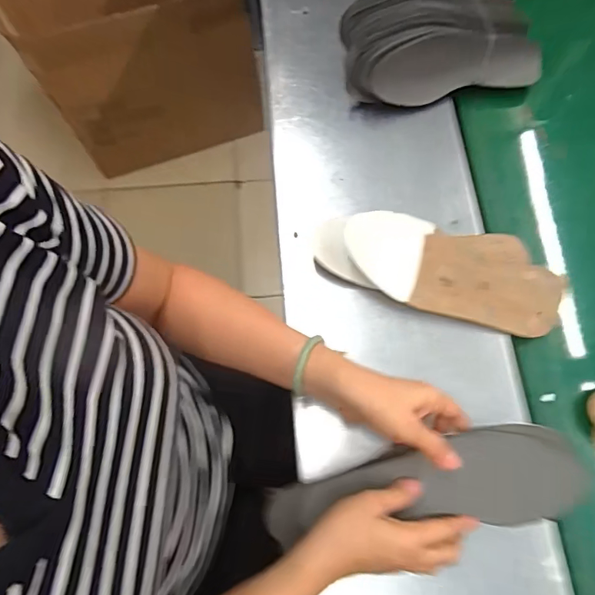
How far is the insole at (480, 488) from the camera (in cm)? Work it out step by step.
Edge pixels: (266, 504), (589, 472)
Actual size ≈ 30.7 cm
Size in the image = √((589 - 266)² + (504 - 472)²) = 325 px
Focal length ≈ 450 px
Distance from the camera = focal length · actual size / size in the image = 450 · 30.7 / 325 = 42.5 cm
